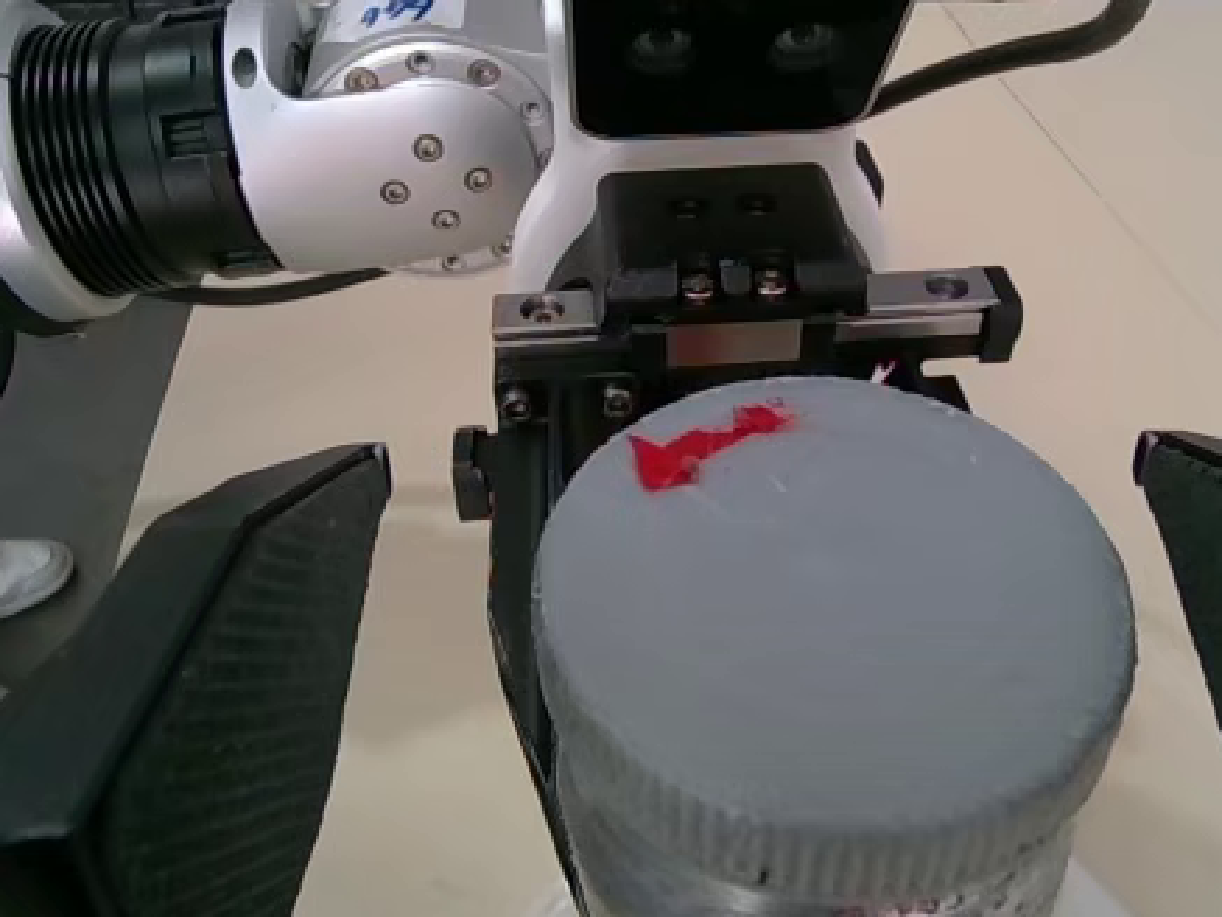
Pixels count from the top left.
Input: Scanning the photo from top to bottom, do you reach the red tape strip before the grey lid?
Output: yes
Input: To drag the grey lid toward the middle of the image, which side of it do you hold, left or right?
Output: left
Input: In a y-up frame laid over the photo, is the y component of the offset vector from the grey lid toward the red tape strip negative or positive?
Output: positive
